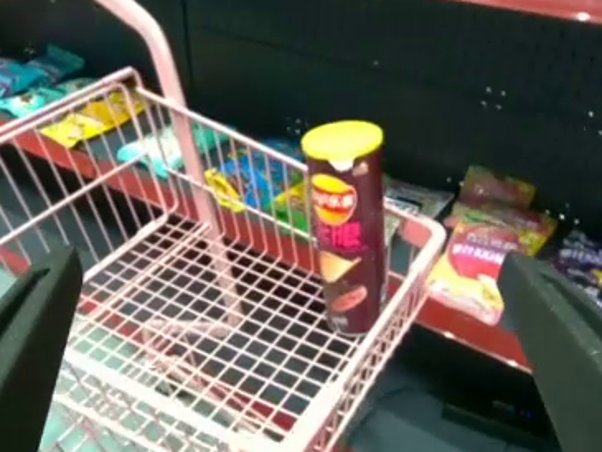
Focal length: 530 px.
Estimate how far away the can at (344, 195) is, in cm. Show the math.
Actual size ≈ 21.0 cm
Edge pixels: (341, 121), (350, 333)
Size in the image = sqrt((350 - 341)^2 + (333 - 121)^2) = 212 px
Distance = focal length * actual size / size in the image = 530 * 21.0 / 212 = 52.5 cm
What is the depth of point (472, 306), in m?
0.706
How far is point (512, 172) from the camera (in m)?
0.868
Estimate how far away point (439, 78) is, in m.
0.840
